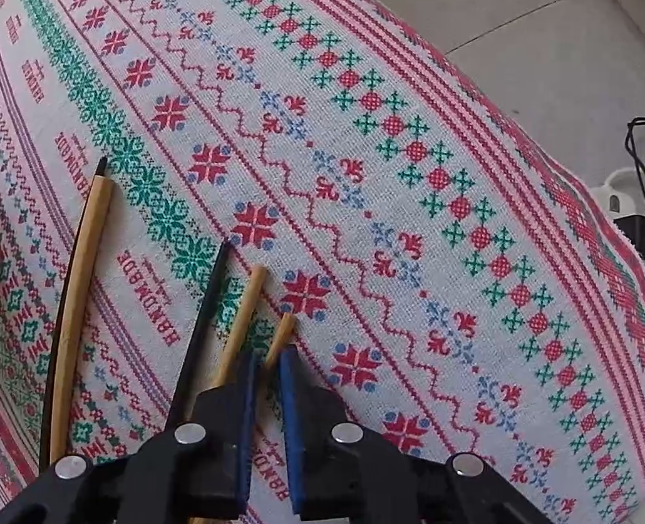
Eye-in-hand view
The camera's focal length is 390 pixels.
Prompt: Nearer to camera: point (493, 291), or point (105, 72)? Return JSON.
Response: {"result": "point (493, 291)"}

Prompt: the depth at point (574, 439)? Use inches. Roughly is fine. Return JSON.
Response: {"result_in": 4}

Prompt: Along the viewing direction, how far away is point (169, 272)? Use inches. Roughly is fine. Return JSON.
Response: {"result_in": 5}

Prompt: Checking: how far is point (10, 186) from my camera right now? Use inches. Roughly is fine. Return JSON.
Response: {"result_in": 6}

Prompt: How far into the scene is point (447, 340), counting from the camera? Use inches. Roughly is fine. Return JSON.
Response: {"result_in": 5}

